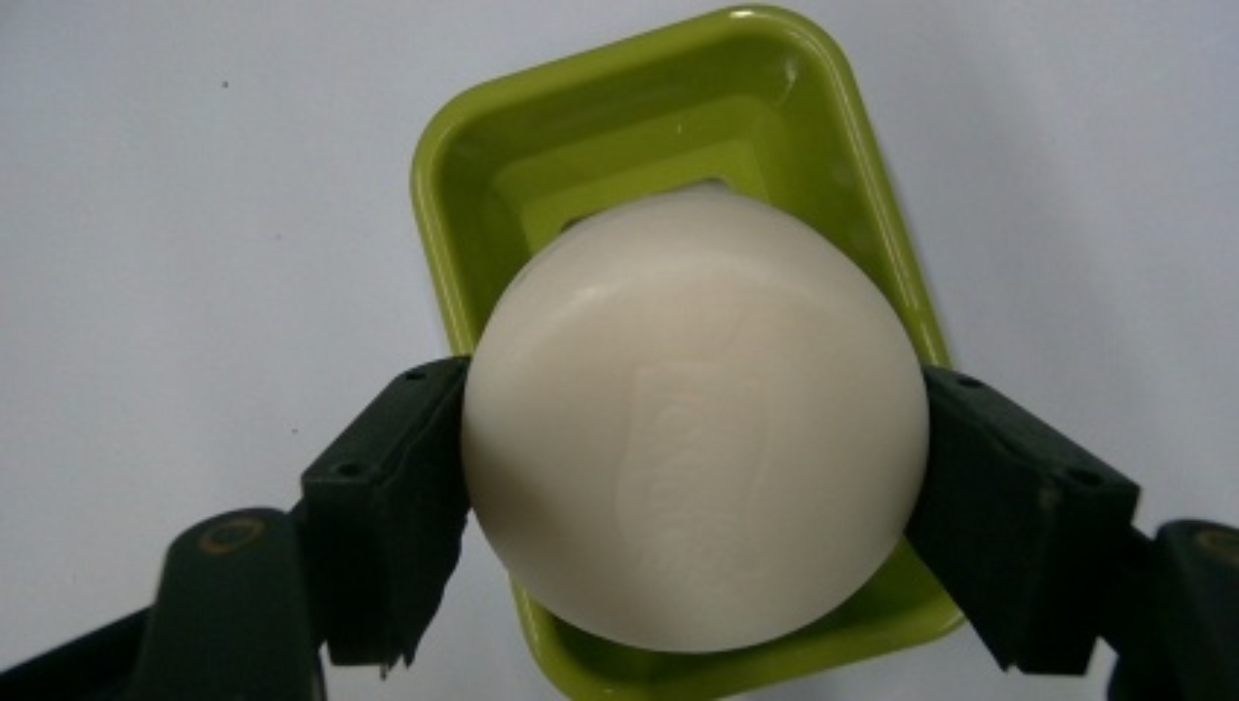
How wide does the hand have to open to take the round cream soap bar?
5.8 cm.
